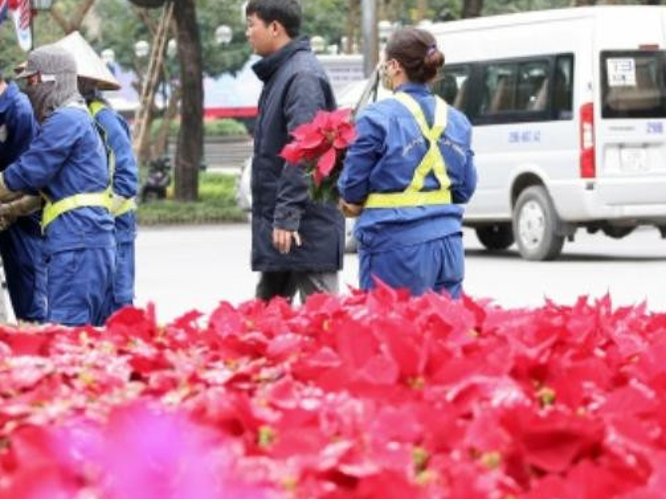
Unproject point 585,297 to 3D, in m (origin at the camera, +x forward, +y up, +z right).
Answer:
(5.33, -0.11, 0.59)

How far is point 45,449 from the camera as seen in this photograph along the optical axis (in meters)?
3.00

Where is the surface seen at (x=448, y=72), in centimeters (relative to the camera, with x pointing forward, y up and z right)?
(2324, 180, 117)

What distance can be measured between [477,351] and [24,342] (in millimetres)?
914

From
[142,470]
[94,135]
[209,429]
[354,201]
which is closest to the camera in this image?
[142,470]

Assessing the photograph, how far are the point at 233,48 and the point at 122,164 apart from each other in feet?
190

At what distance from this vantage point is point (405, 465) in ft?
9.95

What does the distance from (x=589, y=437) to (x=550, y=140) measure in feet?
61.3

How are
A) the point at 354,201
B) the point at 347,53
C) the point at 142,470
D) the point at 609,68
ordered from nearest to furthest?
the point at 142,470 < the point at 354,201 < the point at 609,68 < the point at 347,53

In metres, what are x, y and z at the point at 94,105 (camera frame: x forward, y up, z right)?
(10.87, 0.68, -1.12)

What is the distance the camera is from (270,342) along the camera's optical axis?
4.49 meters

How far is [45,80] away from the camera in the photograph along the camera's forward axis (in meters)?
10.2

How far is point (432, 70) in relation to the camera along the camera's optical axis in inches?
332

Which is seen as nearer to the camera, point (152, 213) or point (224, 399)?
point (224, 399)

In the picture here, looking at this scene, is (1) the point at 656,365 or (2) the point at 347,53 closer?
(1) the point at 656,365

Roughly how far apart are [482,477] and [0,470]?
0.62 m

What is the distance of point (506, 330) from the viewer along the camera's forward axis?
457cm

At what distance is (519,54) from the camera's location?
72.9 feet

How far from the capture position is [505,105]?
73.7 feet

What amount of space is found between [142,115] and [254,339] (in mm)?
35181

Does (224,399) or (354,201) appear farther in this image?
(354,201)

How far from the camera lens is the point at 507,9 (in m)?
62.0

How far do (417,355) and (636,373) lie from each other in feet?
1.36
